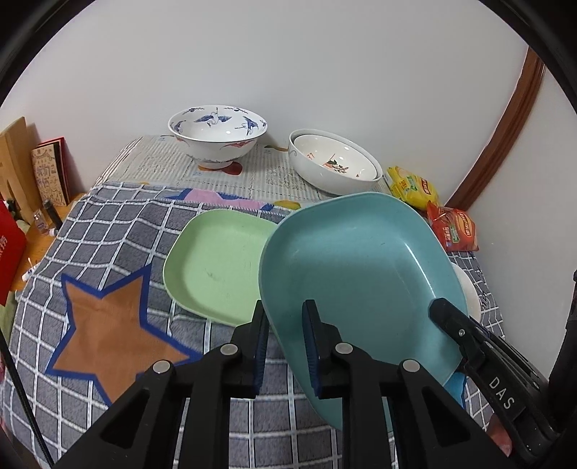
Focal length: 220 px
I'd like the distance from the camera to pixel (262, 319).
1) 3 inches
2) 2 inches
3) 6 inches
4) 4 inches
Answer:
4
I need the actual distance from pixel (166, 86) to pixel (147, 156), not the on-screen one.
1) 4 inches
2) 7 inches
Answer:
2
From the camera's point of view, is pixel (147, 156) or pixel (238, 286) farther away?
1) pixel (147, 156)
2) pixel (238, 286)
Answer:
1
What distance is there between pixel (115, 227) and pixel (440, 363)?
1) 15 inches
2) 28 inches
Answer:
1
Determine whether pixel (115, 227) or pixel (166, 86) is closer to the camera.
1) pixel (166, 86)
2) pixel (115, 227)
Answer:
2
